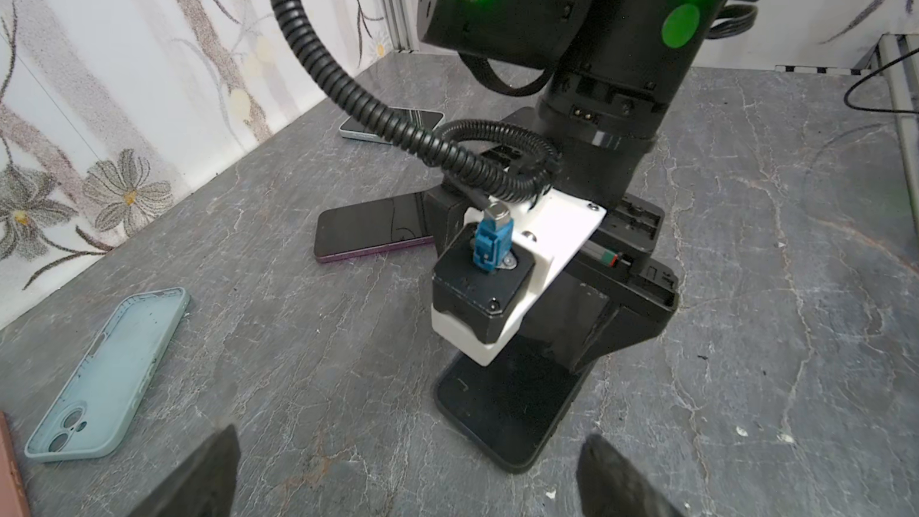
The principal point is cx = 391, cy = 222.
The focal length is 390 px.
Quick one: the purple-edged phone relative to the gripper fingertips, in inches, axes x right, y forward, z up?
(-0.9, 12.4, 1.9)
